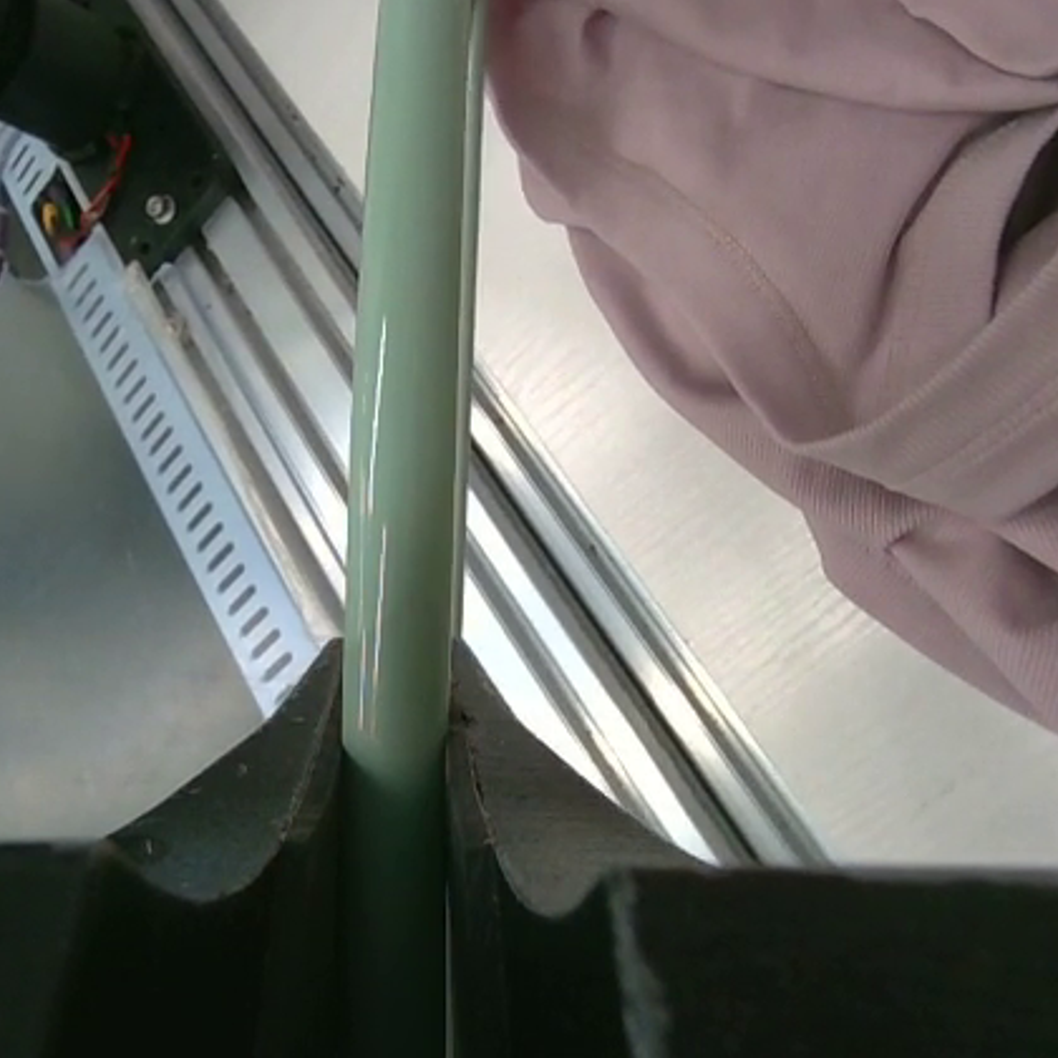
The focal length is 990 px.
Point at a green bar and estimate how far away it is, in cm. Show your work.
Pixel: (409, 477)
Edges: (350, 511), (460, 515)
Span in the image = √((460 − 350)² + (515 − 511)²) = 110 px
True span ≈ 1.2 cm
Depth = focal length × true span ÷ span in the image = 990 × 1.2 ÷ 110 = 10.8 cm
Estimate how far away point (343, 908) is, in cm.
9.7
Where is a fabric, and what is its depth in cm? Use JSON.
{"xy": [880, 167], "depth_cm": 25.3}
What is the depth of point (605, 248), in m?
0.293
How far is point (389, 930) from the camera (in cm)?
9.7
